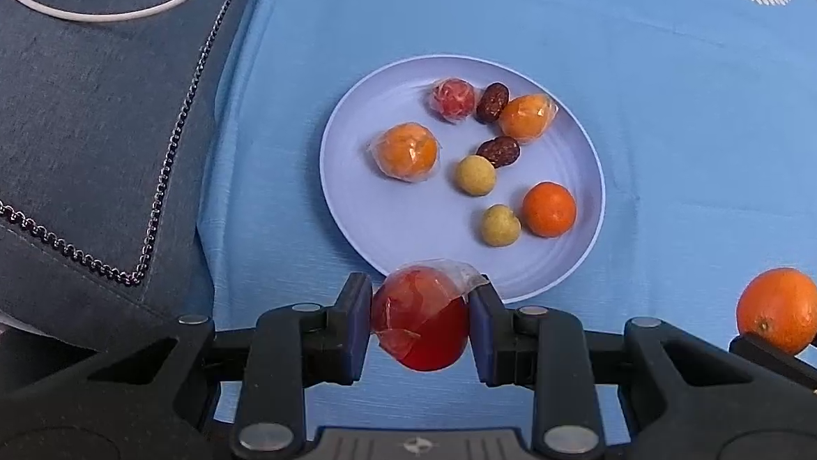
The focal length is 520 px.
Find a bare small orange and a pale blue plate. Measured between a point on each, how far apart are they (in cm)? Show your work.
Bare small orange: at (547, 205), depth ≈ 33.0 cm
Pale blue plate: at (396, 224), depth ≈ 33.2 cm
Offset in the image plane ≈ 9.9 cm
Depth offset = 33.2 - 33.0 = 0.2 cm
Distance = √(offset in the image plane² + depth offset²) = √(9.9² + 0.2²) = 9.9 cm
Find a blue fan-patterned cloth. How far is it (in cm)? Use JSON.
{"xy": [772, 107], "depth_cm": 46.0}
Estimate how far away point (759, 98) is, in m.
0.464
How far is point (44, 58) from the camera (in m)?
0.197
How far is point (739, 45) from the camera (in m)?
0.504
